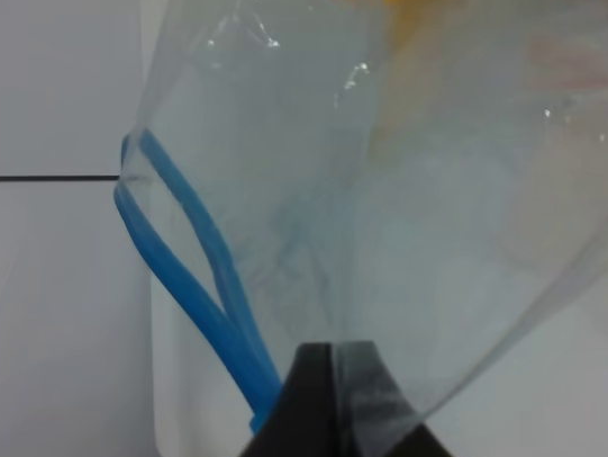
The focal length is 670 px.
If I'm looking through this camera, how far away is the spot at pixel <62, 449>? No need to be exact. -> approximately 77 cm
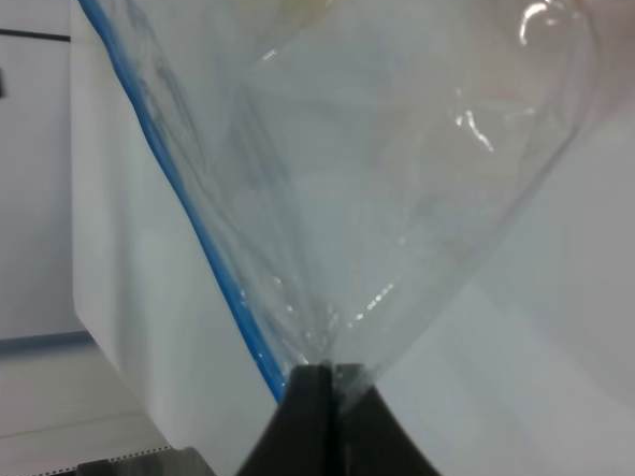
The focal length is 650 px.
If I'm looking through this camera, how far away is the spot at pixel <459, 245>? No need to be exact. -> approximately 25 cm
